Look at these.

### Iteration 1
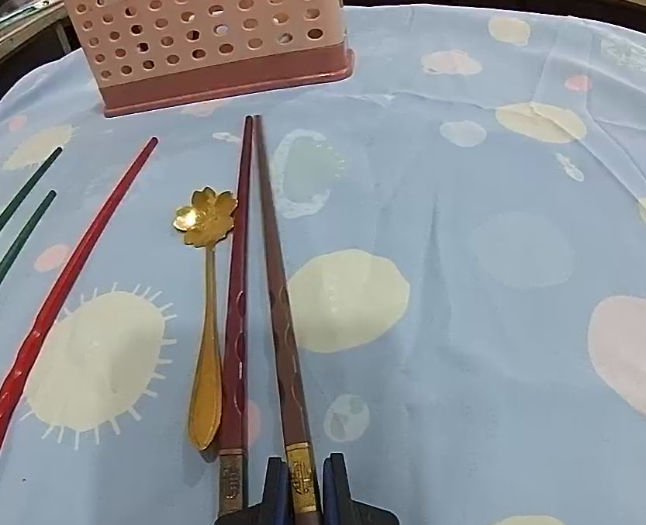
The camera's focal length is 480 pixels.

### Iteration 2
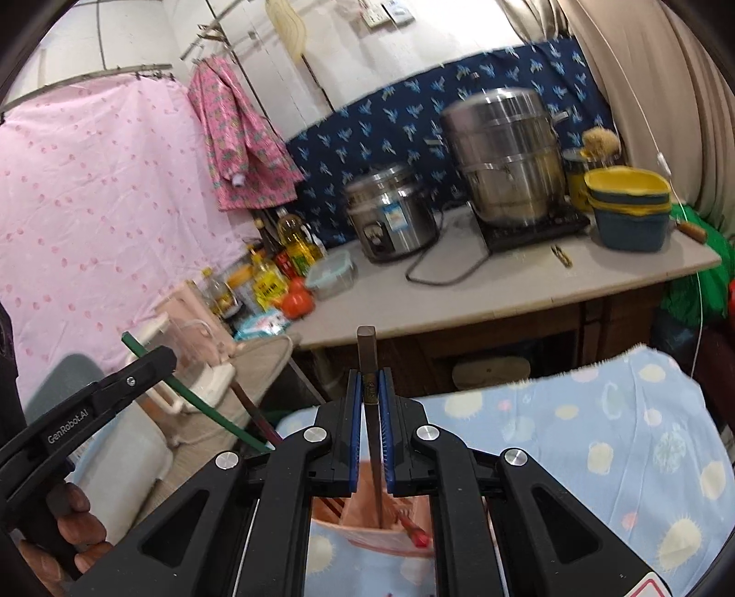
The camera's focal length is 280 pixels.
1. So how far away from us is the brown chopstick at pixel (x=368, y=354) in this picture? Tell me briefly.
It's roughly 10.9 centimetres from the lens.
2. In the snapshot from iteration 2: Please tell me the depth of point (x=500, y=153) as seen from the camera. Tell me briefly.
About 49.6 centimetres from the camera.
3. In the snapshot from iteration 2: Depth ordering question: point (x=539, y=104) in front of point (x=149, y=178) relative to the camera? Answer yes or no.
yes
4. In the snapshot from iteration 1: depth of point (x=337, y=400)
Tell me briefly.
Close to 13.6 centimetres.
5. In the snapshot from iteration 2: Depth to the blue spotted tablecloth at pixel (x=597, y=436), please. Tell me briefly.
22.5 centimetres, roughly.
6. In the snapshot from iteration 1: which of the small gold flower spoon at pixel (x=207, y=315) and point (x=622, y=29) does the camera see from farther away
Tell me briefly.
Point (x=622, y=29) is the farther one.
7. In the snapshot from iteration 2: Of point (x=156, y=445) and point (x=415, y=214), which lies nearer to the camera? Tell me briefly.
The nearer one is point (x=156, y=445).
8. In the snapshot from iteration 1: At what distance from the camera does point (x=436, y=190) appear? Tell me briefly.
Depth: 20.1 centimetres.
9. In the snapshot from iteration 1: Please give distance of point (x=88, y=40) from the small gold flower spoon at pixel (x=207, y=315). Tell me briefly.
Looks like 25.2 centimetres.
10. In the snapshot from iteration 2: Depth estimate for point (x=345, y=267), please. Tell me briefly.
Roughly 79.1 centimetres from the viewpoint.
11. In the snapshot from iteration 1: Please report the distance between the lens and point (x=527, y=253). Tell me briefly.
Approximately 16.9 centimetres.
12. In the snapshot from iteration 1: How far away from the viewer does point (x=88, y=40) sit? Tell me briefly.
28.9 centimetres or so.
